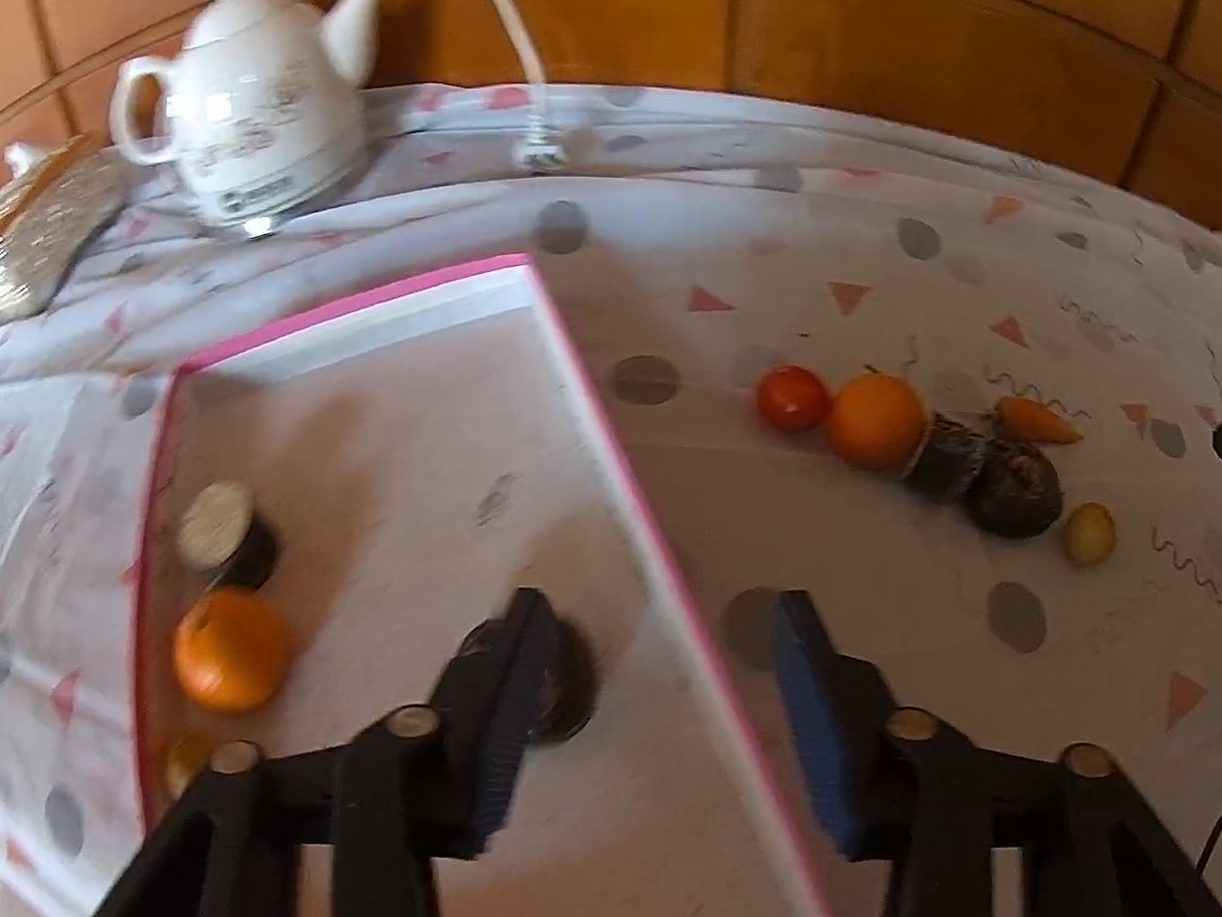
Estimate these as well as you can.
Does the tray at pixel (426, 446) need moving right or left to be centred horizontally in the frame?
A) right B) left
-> A
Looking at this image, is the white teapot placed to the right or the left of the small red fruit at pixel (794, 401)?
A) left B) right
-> A
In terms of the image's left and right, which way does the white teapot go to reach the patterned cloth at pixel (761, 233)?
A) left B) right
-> B
